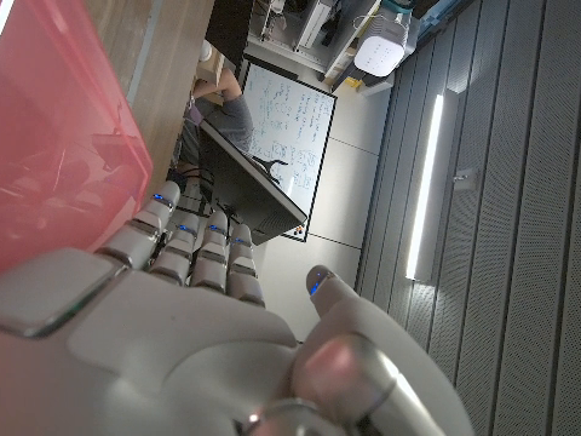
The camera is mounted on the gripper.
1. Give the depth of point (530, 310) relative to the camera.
The distance between the lens and point (530, 310) is 1.31 m.
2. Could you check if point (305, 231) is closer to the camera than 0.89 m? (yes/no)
No.
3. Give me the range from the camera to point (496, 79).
From where the picture was taken, point (496, 79) is about 1.79 m away.
